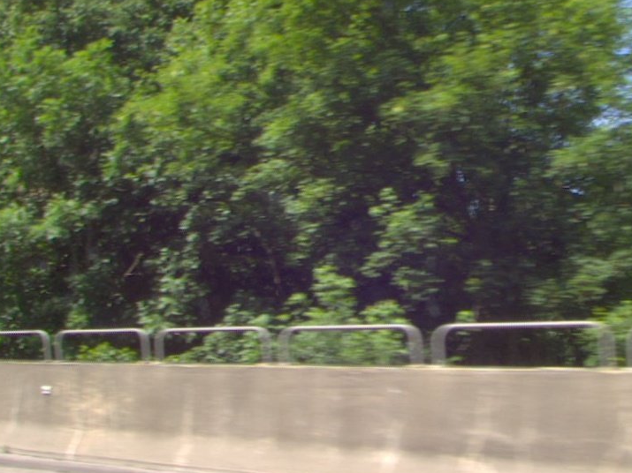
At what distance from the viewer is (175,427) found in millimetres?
10029

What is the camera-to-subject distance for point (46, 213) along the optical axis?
70.6 ft

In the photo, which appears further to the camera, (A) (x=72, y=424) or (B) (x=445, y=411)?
(A) (x=72, y=424)

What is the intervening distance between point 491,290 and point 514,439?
861 cm

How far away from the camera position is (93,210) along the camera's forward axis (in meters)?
19.1

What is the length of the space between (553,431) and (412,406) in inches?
56.6

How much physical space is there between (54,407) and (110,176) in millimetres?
7976

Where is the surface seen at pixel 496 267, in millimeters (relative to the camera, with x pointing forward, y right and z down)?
(13493, 2826, 481)

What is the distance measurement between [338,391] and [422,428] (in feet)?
3.44

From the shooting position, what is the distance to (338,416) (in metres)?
8.73

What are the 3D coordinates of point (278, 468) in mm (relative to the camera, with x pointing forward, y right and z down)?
(8924, -385, 2331)

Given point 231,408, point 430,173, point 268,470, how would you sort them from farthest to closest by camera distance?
1. point 430,173
2. point 231,408
3. point 268,470

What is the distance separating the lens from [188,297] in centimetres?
1817

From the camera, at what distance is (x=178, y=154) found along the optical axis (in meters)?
20.6

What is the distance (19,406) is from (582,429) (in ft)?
25.7

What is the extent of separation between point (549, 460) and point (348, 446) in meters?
2.10

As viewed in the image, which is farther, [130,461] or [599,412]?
[130,461]

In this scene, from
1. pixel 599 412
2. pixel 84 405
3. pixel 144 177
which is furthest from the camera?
pixel 144 177

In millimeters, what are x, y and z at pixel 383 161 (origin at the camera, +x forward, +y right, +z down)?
(16341, 1267, -1331)

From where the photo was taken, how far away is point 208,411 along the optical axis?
32.1ft

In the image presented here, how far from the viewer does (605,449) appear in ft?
23.3

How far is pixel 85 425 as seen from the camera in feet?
35.9
